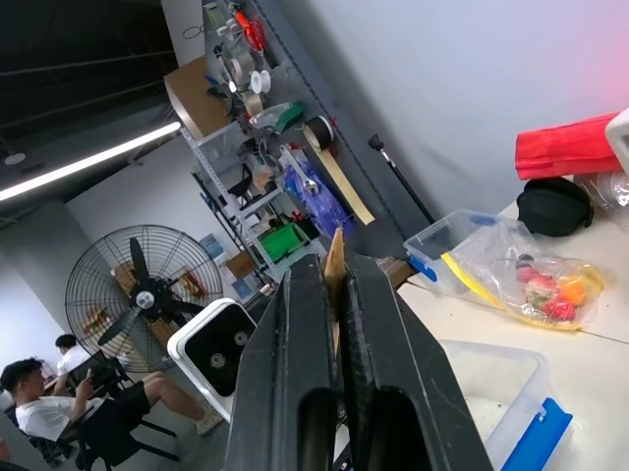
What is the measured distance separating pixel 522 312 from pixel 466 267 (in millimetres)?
108

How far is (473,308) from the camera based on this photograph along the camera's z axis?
53.9 centimetres

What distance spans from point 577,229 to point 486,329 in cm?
22.5

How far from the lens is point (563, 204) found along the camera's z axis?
1.773 ft

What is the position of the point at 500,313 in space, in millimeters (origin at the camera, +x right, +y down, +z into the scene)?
(245, 101, 494)

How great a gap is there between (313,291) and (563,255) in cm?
56.4

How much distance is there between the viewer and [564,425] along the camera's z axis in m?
0.273

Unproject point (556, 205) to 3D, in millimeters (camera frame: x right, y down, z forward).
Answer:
(350, -41, 544)

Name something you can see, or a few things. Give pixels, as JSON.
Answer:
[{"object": "fan", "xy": [137, 285]}, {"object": "plastic box", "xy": [495, 416]}, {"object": "seated person", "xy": [58, 412]}]

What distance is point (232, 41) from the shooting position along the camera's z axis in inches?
65.00

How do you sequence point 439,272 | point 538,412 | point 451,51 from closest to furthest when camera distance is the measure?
point 538,412 < point 439,272 < point 451,51

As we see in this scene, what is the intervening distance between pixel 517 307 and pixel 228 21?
1606mm

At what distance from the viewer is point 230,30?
5.244 feet

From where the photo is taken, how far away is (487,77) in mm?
818

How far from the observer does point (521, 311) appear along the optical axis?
0.455 m

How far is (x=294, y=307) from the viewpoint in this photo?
71 mm

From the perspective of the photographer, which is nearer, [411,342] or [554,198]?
[411,342]

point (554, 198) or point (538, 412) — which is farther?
point (554, 198)
